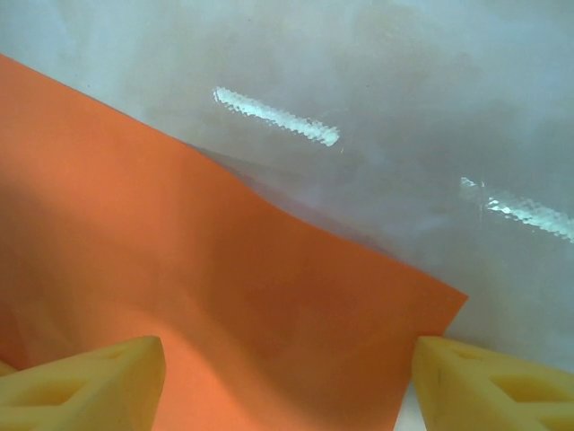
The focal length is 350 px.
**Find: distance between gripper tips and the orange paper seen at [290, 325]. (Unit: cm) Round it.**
1 cm.

